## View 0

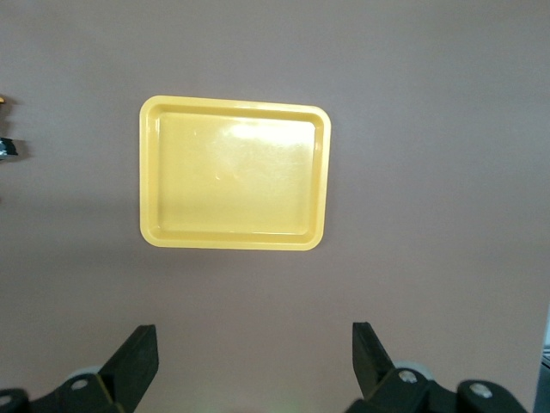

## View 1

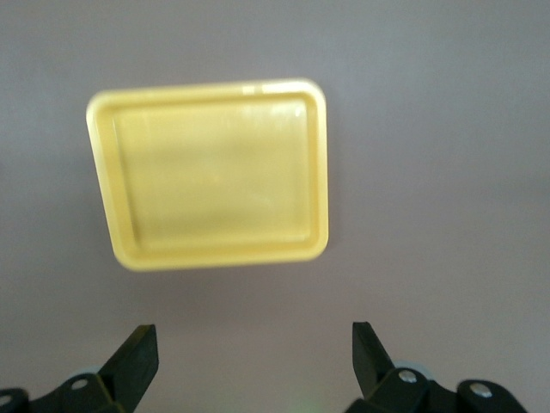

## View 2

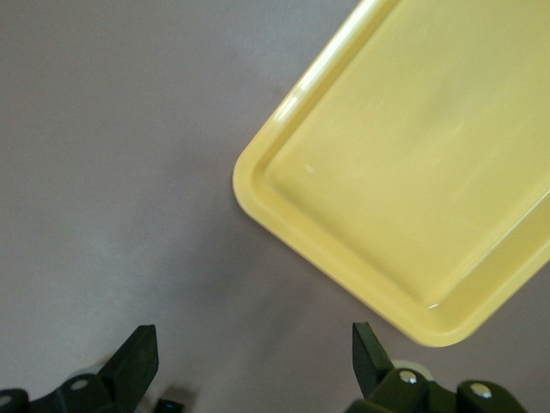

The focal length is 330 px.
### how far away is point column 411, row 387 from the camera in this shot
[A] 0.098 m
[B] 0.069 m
A

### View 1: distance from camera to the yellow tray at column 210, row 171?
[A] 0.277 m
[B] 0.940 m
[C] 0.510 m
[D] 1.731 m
C

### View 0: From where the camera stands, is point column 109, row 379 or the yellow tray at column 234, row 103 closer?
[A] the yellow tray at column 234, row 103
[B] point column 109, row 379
B

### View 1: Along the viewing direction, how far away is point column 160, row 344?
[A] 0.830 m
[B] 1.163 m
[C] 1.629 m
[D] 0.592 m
D

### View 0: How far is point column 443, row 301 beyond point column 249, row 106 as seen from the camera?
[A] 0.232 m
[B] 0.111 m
B

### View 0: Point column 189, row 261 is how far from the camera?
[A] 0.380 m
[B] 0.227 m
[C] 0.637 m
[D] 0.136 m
C

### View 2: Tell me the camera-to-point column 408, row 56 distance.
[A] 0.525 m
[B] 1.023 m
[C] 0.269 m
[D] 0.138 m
C

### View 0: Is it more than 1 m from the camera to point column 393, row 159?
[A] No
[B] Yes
A

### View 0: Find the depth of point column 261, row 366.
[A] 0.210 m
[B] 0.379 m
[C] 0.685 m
C

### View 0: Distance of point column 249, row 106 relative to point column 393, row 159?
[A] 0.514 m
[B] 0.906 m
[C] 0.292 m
C

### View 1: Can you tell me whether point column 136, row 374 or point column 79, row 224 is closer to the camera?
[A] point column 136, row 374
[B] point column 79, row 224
A

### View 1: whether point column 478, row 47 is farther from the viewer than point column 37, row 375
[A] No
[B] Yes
A

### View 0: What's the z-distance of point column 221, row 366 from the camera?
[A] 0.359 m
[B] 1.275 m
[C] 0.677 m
C

